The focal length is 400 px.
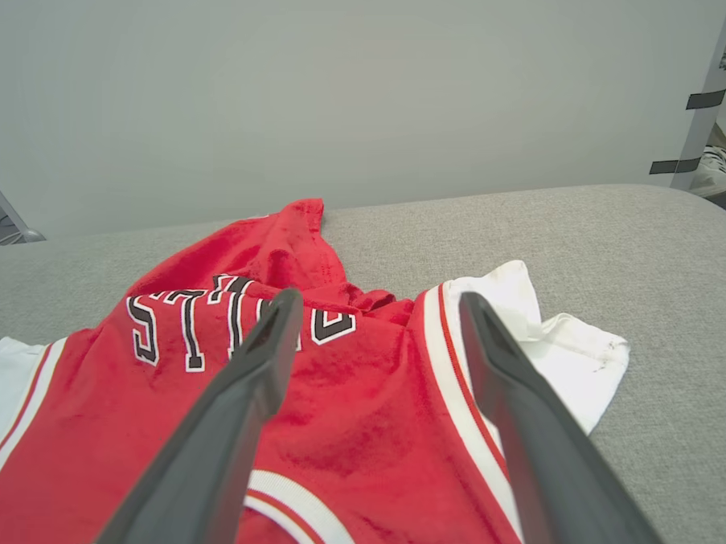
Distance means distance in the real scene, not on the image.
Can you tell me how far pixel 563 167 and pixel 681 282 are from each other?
34.2 cm

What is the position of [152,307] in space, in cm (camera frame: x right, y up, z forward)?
(-13.3, -2.2, 24.9)

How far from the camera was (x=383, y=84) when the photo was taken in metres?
0.526

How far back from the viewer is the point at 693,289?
10.49 inches

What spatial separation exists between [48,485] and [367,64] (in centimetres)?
52.2

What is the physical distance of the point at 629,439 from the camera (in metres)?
0.193

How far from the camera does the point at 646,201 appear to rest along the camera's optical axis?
0.372m

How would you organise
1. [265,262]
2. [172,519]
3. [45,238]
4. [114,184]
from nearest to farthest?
1. [172,519]
2. [265,262]
3. [114,184]
4. [45,238]

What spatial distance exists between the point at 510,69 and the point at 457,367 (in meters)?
0.448

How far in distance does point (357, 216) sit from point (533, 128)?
30.8 cm

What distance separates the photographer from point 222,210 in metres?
0.694

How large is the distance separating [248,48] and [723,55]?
59.8cm

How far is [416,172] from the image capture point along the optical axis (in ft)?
1.972

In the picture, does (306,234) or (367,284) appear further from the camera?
(306,234)

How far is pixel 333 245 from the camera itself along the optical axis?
1.193ft

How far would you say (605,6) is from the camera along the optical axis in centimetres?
43.7

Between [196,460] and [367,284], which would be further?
[367,284]

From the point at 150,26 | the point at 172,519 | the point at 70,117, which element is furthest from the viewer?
the point at 70,117

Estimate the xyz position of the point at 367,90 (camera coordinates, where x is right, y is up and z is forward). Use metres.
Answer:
(0.007, 0.249, 0.532)

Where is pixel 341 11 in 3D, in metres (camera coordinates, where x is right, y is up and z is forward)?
(-0.027, 0.322, 0.475)

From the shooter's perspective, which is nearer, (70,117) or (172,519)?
(172,519)

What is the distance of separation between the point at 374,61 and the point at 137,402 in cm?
47.0

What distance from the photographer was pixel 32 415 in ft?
0.795
